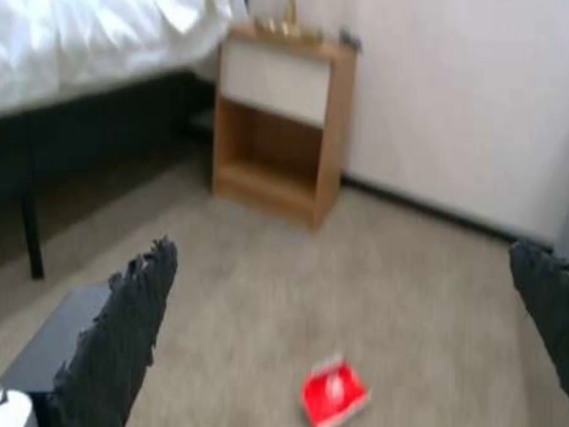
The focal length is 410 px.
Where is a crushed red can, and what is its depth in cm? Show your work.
Location: (335, 394)
Endpoints: (305, 412), (357, 376)
Size in pixels = √((357 - 305)² + (412 - 376)²) = 63 px
Physical size ≈ 13.4 cm
Distance from the camera = focal length · physical size / size in pixels = 410 · 13.4 / 63 = 87.2 cm
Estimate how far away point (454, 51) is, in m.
1.43
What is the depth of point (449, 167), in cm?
156.6
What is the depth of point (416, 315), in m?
1.15
